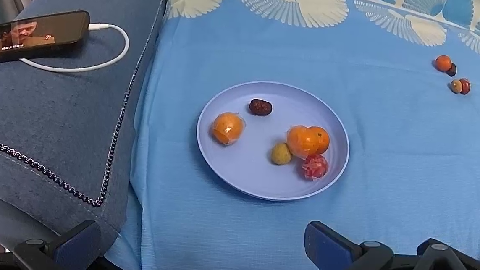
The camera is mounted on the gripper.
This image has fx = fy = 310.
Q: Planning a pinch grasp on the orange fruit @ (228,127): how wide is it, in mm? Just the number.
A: 41
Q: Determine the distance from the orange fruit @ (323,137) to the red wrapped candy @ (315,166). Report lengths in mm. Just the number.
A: 49
